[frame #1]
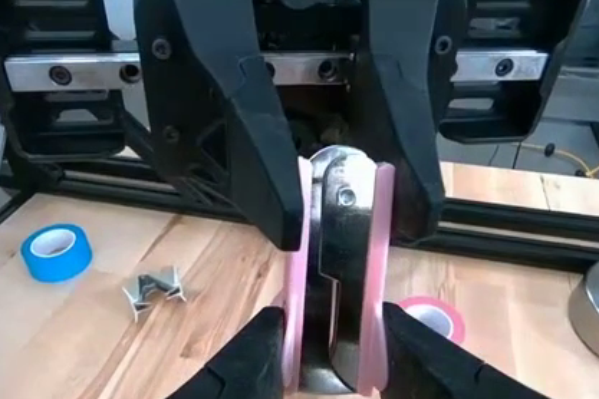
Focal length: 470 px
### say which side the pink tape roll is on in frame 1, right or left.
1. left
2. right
2. right

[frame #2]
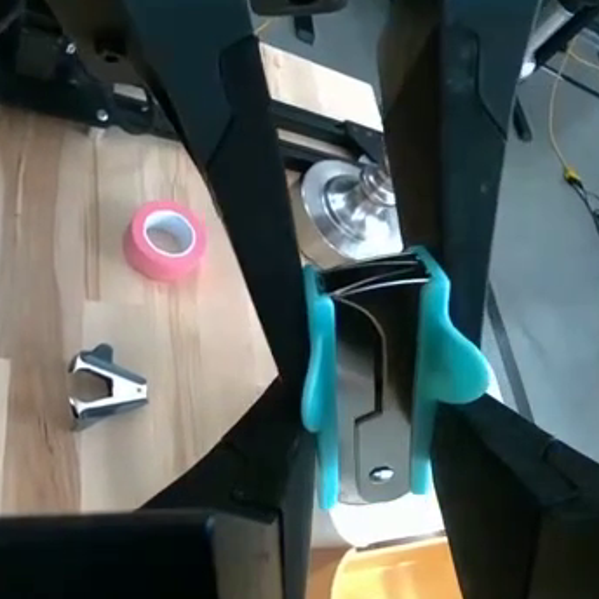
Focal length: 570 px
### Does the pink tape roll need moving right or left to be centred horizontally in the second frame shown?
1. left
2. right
2. right

